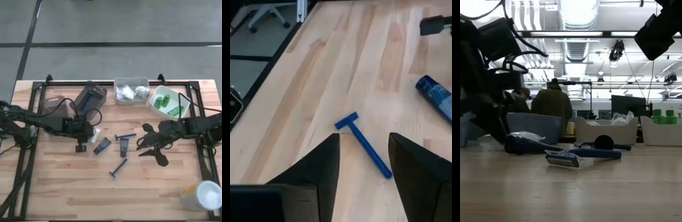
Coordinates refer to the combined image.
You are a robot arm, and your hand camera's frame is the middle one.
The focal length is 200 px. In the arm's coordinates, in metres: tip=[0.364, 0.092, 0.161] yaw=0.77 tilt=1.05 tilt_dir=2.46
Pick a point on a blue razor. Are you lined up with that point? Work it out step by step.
Blue razor: at (366, 145)
Going straight down, the gripper lands at: (386, 212)
Error right in the image ≈ -0.018 m
Error up in the image ≈ 0.083 m
Image right, in the arm's axes = (cos(yaw), sin(yaw)) = (cos(0.77), sin(0.77)) = (0.718, 0.696)
Image up, in the arm's axes = (-sin(yaw), cos(yaw)) = (-0.696, 0.718)
Move = error right × image right + error up × image up = -0.018 × (0.718, 0.696) + 0.083 × (-0.696, 0.718) = (-0.071, 0.047) m
Goal = tip + move = (0.364, 0.092) + (-0.071, 0.047) = (0.293, 0.139) m
Length of the move = √((-0.071)² + 0.047²) = 0.085 m
Lined up (within 0.02 m)? 0.085 ≥ 0.02, so no
